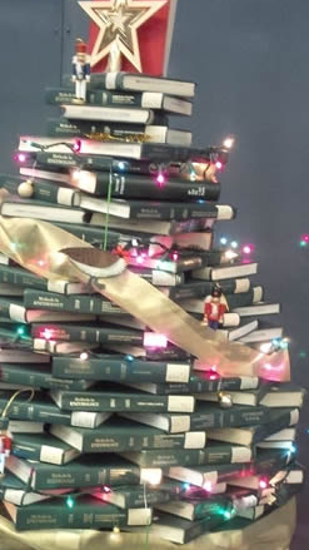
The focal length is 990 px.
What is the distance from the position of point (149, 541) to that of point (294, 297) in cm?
88

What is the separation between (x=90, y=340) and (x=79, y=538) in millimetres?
364

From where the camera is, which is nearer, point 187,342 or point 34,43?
point 187,342

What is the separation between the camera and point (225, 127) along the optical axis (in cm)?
261

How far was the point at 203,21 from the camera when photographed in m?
2.63

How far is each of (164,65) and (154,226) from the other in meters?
0.31

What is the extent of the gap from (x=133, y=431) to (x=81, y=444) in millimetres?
104

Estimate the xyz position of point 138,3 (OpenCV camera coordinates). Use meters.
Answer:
(-0.03, -0.51, 1.94)

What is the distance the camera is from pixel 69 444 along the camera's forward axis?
1.80 metres

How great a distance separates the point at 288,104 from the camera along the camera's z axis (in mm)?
2481

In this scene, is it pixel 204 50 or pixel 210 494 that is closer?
pixel 210 494

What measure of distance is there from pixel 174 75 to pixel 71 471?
1.29m

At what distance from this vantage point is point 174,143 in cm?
197

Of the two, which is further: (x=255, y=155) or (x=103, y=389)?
(x=255, y=155)

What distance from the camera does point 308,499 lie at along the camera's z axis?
2.49 m

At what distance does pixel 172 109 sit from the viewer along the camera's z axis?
76.2 inches

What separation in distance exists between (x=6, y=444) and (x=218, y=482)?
1.39 feet

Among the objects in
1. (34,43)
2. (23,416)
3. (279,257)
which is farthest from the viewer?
(34,43)

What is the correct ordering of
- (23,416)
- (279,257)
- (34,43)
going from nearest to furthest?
1. (23,416)
2. (279,257)
3. (34,43)

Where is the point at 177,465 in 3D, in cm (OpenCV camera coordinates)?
(4, 35, 184)

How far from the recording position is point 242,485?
196 cm

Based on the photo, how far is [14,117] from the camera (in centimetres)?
323

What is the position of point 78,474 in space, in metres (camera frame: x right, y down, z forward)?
(-0.14, 0.36, 1.75)
